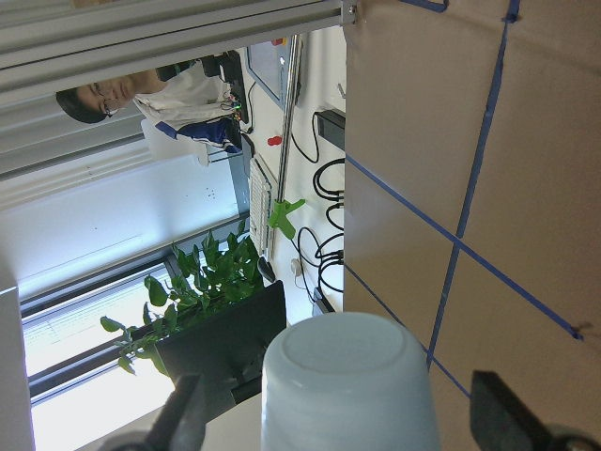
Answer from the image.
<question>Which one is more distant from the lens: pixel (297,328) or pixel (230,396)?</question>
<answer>pixel (230,396)</answer>
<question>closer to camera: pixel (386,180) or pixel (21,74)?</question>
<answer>pixel (21,74)</answer>
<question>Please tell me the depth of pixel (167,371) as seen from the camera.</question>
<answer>roughly 99.1 centimetres</answer>
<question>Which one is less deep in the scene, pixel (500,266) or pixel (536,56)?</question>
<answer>pixel (536,56)</answer>
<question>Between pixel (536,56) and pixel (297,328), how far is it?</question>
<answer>roughly 32.4 centimetres</answer>
